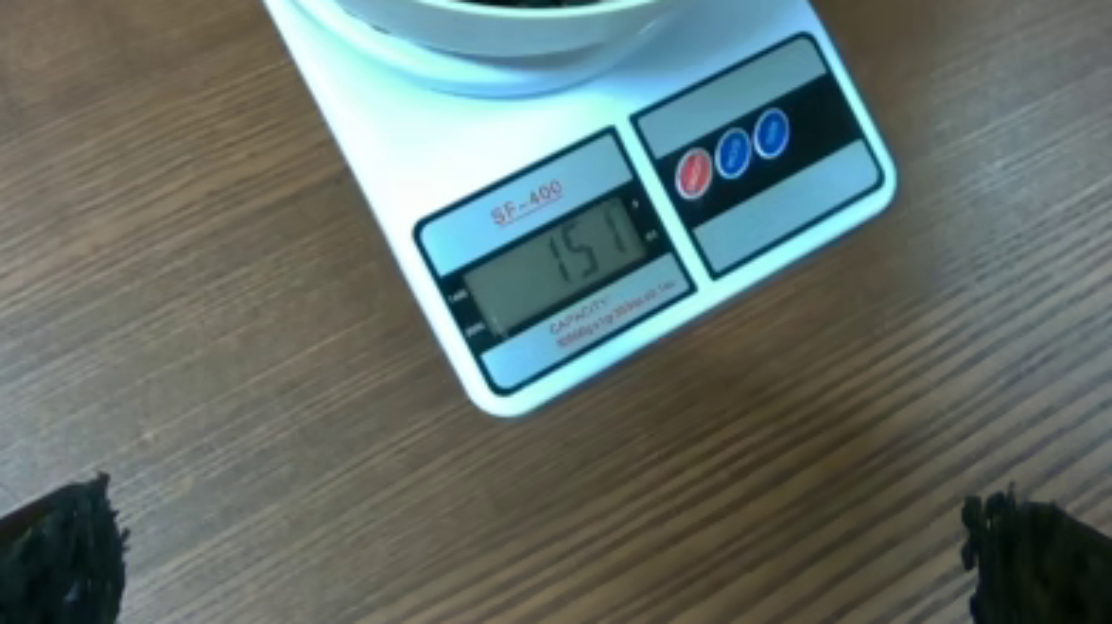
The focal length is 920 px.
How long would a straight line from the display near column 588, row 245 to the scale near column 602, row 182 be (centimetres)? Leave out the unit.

1.9

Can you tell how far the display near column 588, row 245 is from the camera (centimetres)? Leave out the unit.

27.1

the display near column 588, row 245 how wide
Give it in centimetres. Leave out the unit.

2.1

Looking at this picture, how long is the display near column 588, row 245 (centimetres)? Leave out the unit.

5.1

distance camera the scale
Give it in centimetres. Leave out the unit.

27.3

